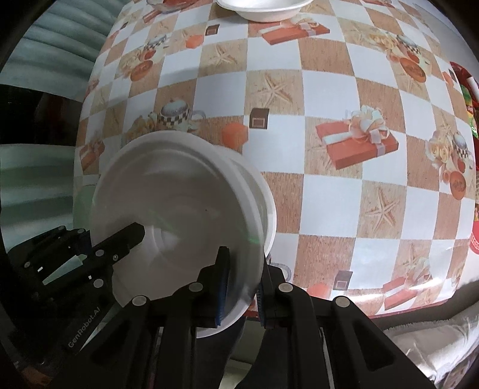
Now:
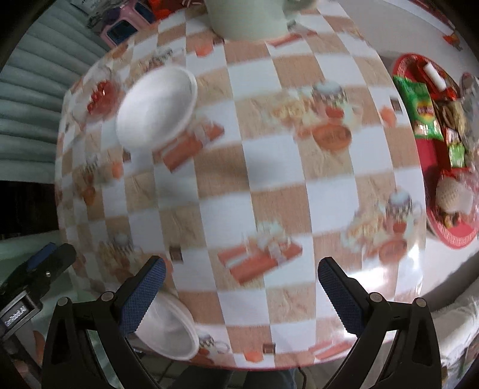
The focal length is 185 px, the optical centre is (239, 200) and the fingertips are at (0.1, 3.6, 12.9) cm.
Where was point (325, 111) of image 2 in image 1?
[407, 53]
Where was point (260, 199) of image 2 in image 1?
[364, 85]
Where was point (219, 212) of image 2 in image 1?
[323, 85]
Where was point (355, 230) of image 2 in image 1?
[434, 148]
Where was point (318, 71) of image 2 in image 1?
[399, 28]
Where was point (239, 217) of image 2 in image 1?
[344, 95]
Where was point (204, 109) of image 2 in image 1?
[309, 14]
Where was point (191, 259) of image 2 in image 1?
[280, 127]
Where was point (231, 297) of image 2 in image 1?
[320, 185]
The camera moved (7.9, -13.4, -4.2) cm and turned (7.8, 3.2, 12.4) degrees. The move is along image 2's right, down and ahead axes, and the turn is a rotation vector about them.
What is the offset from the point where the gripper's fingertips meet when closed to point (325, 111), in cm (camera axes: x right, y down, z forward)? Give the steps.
Same point in image 1: (407, 53)
Lens distortion: too large to triangulate
Depth by eye ≈ 19.1 cm
Right of the camera ≈ 10.7 cm
Down from the camera ≈ -11.0 cm
From the fingertips = (right, down, depth) - fingertips = (10.7, -11.0, 19.1) - (0.1, 3.6, 12.9) = (10.6, -14.6, 6.2) cm
Would closing now pinch that exact spot? no
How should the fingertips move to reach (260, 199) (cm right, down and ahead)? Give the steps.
Same point in image 1: (364, 85)
Lens distortion: too large to triangulate
Depth by eye ≈ 20.9 cm
Right of the camera = (x - centre x) * depth / focal length = (260 - 239) * 20.9 / 185 = 2.4 cm
Down from the camera = (y - centre y) * depth / focal length = (199 - 200) * 20.9 / 185 = -0.1 cm
From the fingertips = (right, down, depth) - fingertips = (2.4, -0.1, 20.9) - (0.1, 3.6, 12.9) = (2.3, -3.7, 8.0) cm
Would closing now pinch that exact spot? no
